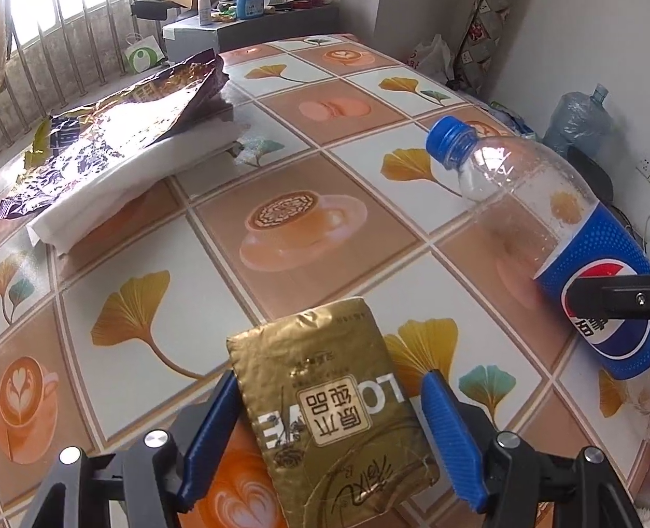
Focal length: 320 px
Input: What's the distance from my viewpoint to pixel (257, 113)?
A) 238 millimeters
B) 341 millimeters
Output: A)
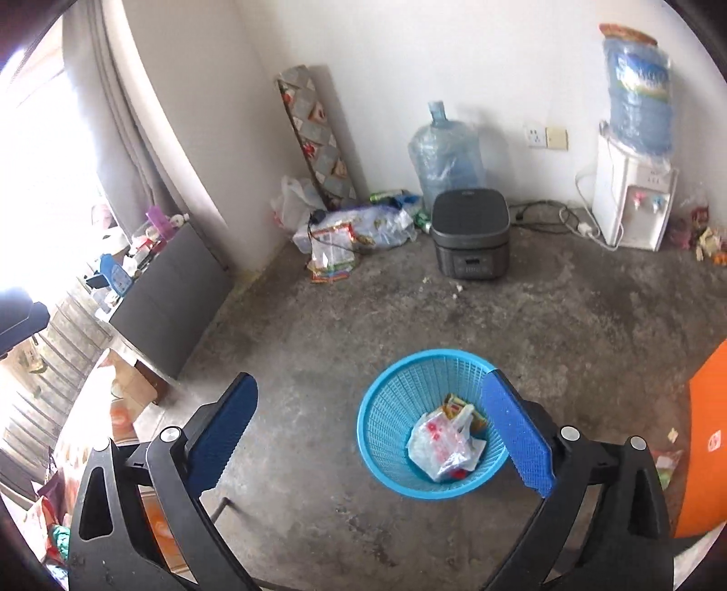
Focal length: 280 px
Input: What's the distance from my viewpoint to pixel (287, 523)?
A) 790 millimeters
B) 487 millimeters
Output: B)
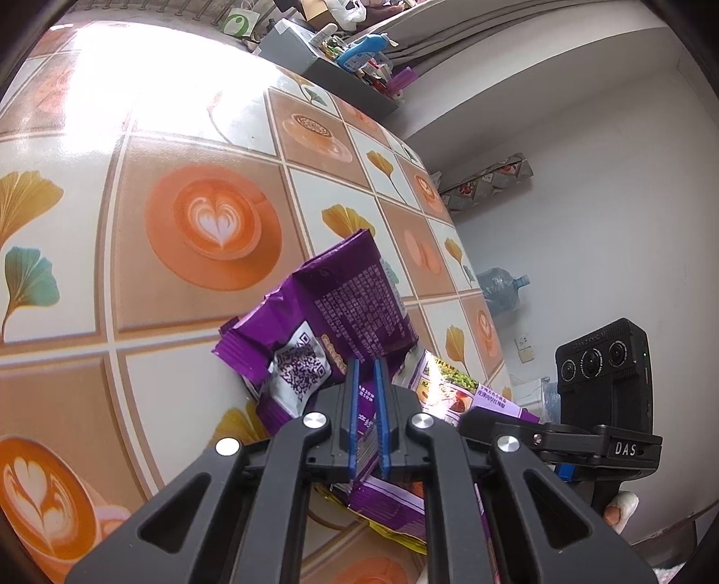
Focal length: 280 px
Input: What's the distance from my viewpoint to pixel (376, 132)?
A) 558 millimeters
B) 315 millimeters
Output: B)
